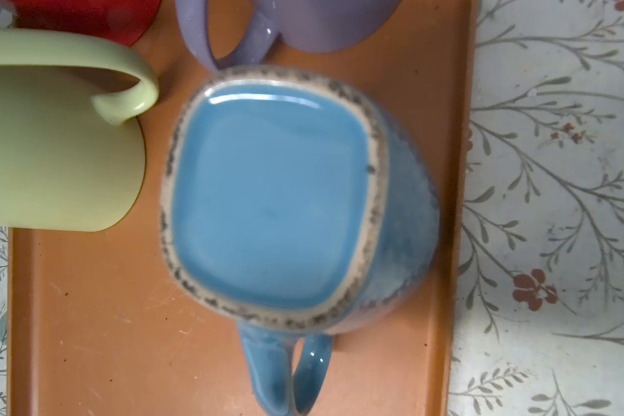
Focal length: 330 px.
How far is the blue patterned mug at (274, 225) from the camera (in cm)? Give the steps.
True size ≈ 5.3 cm
Endpoints: (206, 306), (376, 106)
Apparent size = √((376 - 206)² + (306 - 106)²) = 262 px
Depth = focal length × true size / apparent size = 330 × 5.3 / 262 = 6.7 cm
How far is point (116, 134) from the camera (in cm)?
17.8
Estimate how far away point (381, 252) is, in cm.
6.8
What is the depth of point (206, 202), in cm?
7.3
